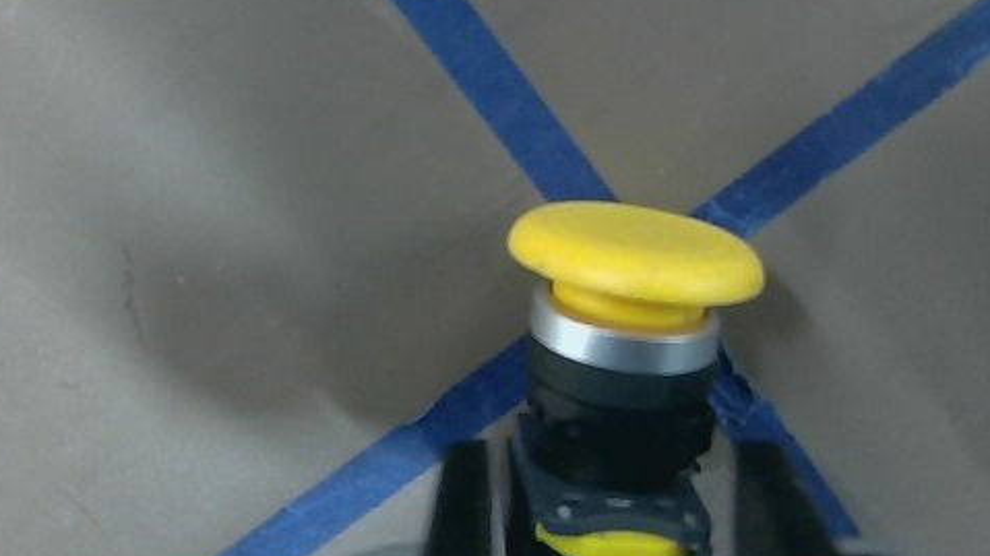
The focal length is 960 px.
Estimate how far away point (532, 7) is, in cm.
15.8
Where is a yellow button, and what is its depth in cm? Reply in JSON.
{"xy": [625, 265], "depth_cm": 13.7}
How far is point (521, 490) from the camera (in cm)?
14.4
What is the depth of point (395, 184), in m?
0.160
